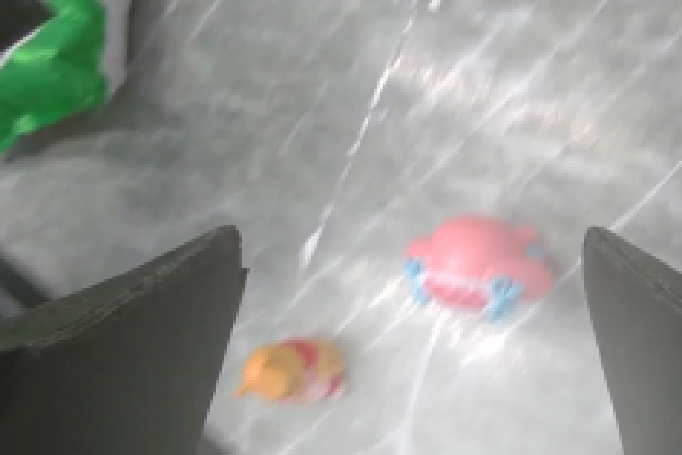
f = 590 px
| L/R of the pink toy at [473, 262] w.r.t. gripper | Right |
